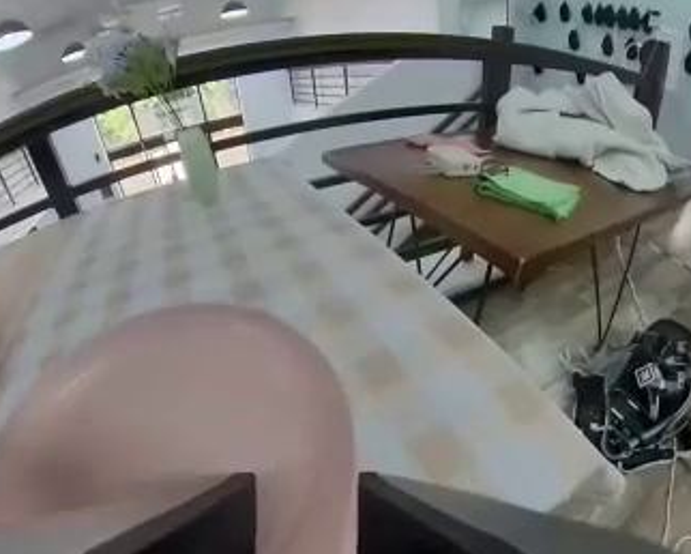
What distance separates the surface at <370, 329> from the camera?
Around 25.7 centimetres

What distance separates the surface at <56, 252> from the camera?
Around 44.8 centimetres

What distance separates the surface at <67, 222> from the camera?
Around 57.3 centimetres

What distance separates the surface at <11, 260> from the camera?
Around 45.1 centimetres

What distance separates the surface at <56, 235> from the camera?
Around 51.6 centimetres

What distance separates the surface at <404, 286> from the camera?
Around 30.2 centimetres

